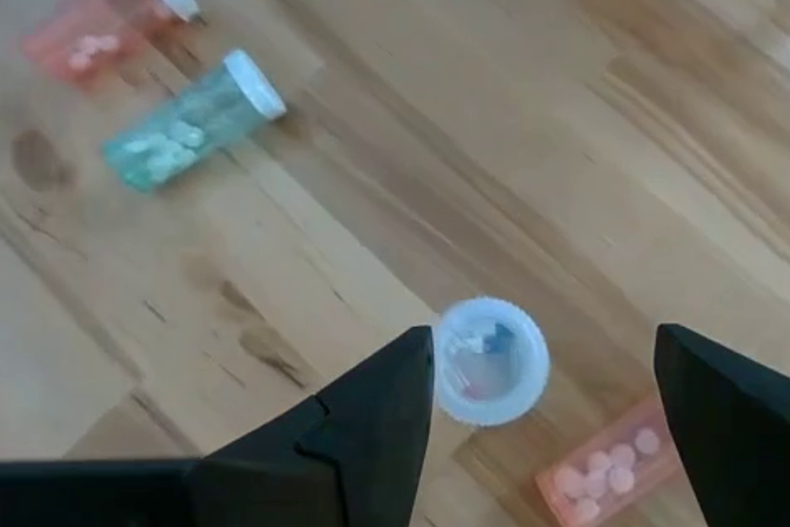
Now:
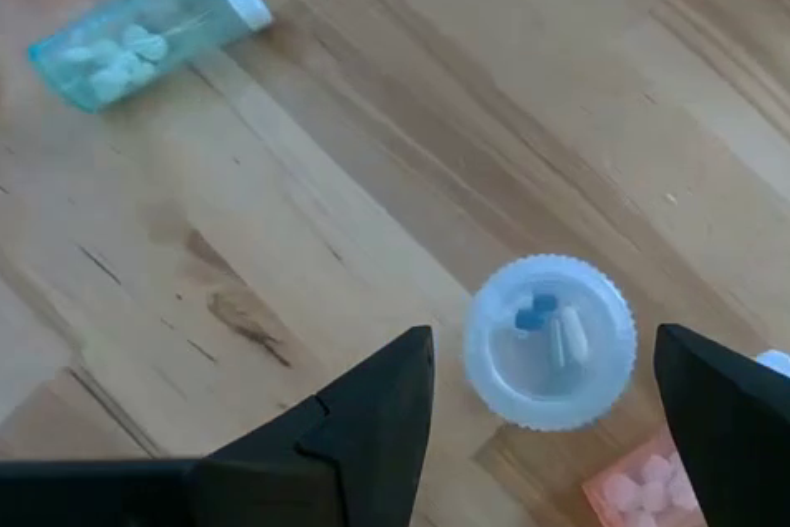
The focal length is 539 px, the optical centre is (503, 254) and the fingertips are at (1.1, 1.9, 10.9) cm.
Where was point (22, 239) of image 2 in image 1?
[97, 294]
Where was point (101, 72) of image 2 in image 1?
[155, 158]
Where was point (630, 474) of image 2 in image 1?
[577, 467]
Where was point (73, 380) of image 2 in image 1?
[137, 405]
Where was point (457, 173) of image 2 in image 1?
[433, 225]
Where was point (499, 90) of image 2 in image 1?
[466, 156]
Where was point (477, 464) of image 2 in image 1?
[456, 462]
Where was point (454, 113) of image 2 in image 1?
[430, 177]
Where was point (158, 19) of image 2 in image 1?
[197, 115]
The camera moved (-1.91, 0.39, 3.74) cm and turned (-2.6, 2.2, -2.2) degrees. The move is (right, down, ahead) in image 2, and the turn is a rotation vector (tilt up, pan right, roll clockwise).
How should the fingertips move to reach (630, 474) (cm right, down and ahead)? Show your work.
In image 1: (577, 467)
Lens distortion: small
With the camera's turn undone = (577, 467) rotated by (2.6, -2.2, 2.2) degrees = (547, 441)
Shift in x = 547 - 630 = -83 px
Pixels from centre = 547 - 503 = 44 px
Depth = (focal length × move right - pixels from centre × move ahead) / shift = (539 × (-1.91) - 44 × 3.74) / (-83) = (-1029.49 - 164.56) / (-83) = -1194.05 / (-83) = 14.4 cm
Right of the camera = (x - centre x) × depth / focal length = (630 - 503) × 14.4 / 539 = 3.4 cm
Down from the camera = (y - centre y) × depth / focal length = (474 - 254) × 14.4 / 539 = 5.9 cm
From the fingertips = (right, down, depth) - fingertips = (3.4, 5.9, 14.4) - (1.1, 1.9, 10.9) = (2.3, 4.0, 3.5) cm
If I closed now, would that point be between the fingertips? no
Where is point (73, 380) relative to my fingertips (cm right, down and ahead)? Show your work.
In image 1: (137, 405)
Lens distortion: small
With the camera's turn undone = (137, 405) rotated by (2.6, -2.2, 2.2) degrees = (105, 368)
Shift in x = 105 - 73 = 32 px
Pixels from centre = 105 - 503 = -398 px
Depth = (focal length × move right - pixels from centre × move ahead) / shift = (539 × (-1.91) - (-398) × 3.74) / 32 = (-1029.49 - (-1488.52)) / 32 = 459.03 / 32 = 14.3 cm
Right of the camera ≈ -11.6 cm
Down from the camera ≈ 3.4 cm
From the fingertips = (right, down, depth) - fingertips = (-11.6, 3.4, 14.3) - (1.1, 1.9, 10.9) = (-12.7, 1.5, 3.4) cm
If I closed now, would that point be between the fingertips? no
